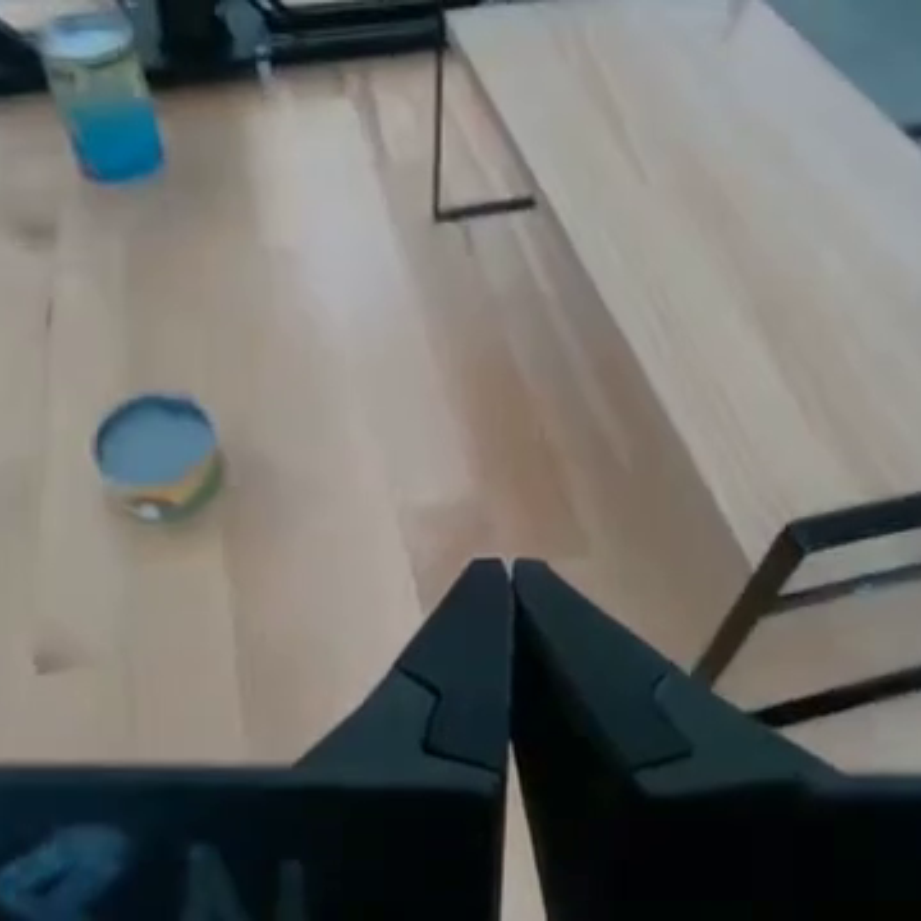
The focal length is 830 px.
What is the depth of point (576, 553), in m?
0.438
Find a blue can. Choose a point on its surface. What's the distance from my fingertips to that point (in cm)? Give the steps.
Where the fingertips would meet: at (500, 596), depth ≈ 10.9 cm
Blue can: at (85, 39), depth ≈ 56.7 cm
Forward = object depth - fingertip depth = 56.7 - 10.9 = 45.8 cm
Right of the fingertips ≈ -24.3 cm
Down from the fingertips ≈ -30.8 cm
Straight-line distance = √(forward² + right² + down²) = √(45.8² + (-24.3)² + (-30.8)²) = 60.3 cm
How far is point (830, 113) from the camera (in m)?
0.428
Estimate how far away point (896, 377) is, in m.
0.315
